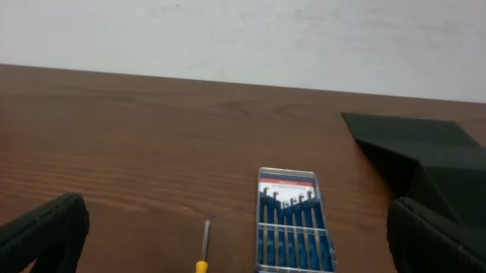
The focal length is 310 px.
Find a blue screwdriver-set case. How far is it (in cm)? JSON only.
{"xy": [295, 246], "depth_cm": 28.1}
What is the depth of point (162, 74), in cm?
63.8
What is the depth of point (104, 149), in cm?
41.6
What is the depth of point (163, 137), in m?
0.451
